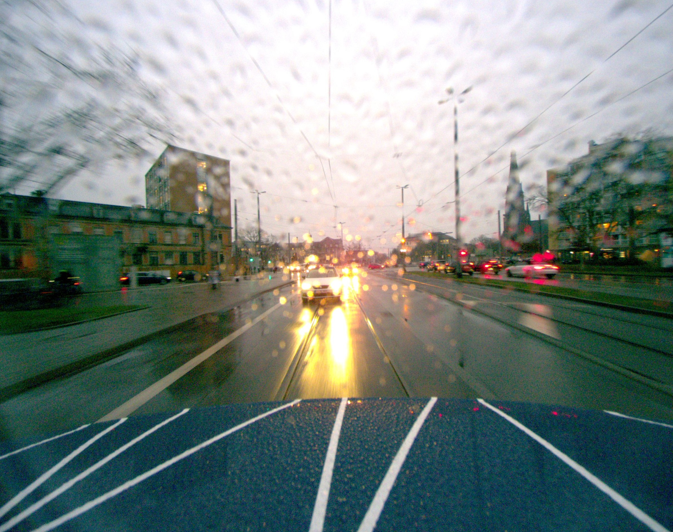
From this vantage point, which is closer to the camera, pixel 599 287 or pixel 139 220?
pixel 599 287

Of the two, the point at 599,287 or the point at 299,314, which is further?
the point at 599,287

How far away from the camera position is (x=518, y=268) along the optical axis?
71.0 ft

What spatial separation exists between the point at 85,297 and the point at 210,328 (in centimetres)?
1539

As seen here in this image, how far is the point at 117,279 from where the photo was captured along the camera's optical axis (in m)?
20.5

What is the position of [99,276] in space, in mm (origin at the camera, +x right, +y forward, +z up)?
(-17273, 19954, -774)

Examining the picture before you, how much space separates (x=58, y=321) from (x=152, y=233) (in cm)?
5359

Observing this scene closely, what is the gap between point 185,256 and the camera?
63.1 meters

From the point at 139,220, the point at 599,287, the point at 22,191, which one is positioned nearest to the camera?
the point at 22,191

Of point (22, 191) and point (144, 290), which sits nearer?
point (22, 191)

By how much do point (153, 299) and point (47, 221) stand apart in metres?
48.4

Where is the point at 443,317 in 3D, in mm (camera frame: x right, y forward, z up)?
(3125, 7567, -1488)

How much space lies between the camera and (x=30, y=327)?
8039 mm

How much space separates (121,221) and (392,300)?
58147 millimetres

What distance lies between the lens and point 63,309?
12.6 metres

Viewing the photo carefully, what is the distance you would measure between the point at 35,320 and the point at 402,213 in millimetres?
40638

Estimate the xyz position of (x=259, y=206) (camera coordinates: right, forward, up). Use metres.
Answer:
(-12.79, 44.76, 10.01)

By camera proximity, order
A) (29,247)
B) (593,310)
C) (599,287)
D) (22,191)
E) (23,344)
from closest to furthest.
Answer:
(23,344) → (593,310) → (22,191) → (599,287) → (29,247)

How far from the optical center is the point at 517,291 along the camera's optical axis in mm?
11814

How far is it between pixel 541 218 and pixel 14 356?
71672 millimetres

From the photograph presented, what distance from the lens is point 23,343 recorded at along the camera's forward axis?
6.39 meters

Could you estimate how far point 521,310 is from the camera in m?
8.13

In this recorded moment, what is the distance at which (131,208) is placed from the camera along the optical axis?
5136 cm
